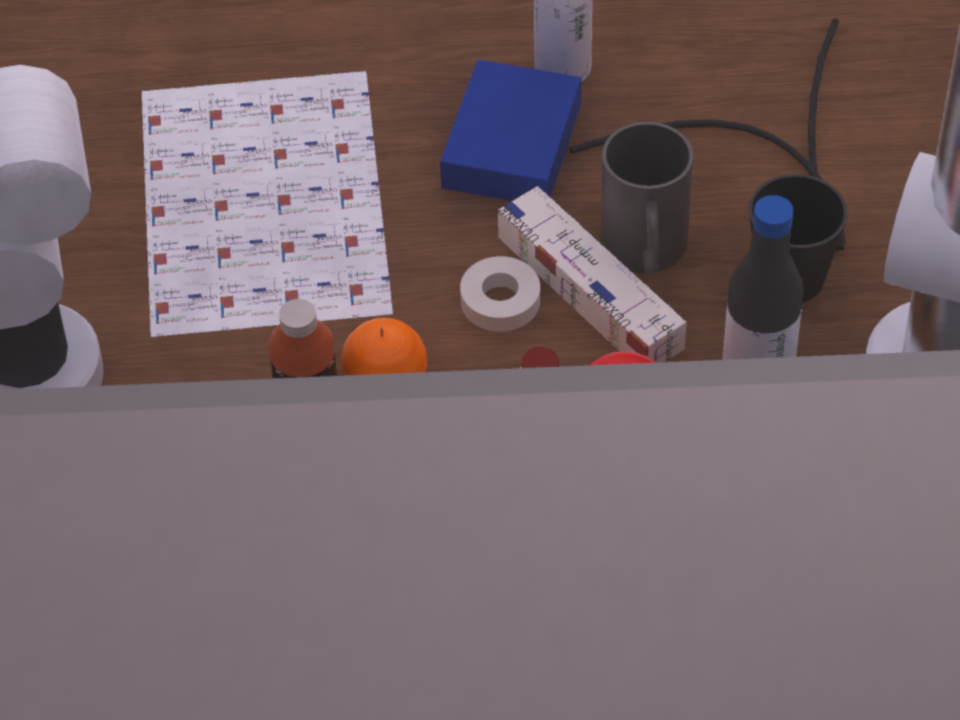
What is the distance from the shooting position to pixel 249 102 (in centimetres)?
248.3

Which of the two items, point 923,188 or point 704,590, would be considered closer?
point 704,590

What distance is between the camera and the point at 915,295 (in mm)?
2162

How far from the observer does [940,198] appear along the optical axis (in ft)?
6.75

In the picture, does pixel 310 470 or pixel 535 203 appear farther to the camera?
pixel 535 203

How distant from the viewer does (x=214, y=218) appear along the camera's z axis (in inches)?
94.24

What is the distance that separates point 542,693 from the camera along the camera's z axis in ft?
6.24

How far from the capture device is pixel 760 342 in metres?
2.16

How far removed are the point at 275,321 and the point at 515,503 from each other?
25.42 inches

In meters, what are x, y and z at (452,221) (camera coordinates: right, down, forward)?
(-0.025, -0.124, 2.386)

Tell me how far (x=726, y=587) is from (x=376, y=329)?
1.720 feet

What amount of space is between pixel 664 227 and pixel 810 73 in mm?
287

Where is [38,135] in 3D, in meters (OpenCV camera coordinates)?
(-0.335, -0.170, 2.027)

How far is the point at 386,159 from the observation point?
243.5 cm

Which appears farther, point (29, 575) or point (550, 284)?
point (550, 284)

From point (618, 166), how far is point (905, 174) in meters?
0.27

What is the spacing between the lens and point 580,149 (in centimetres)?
243.1
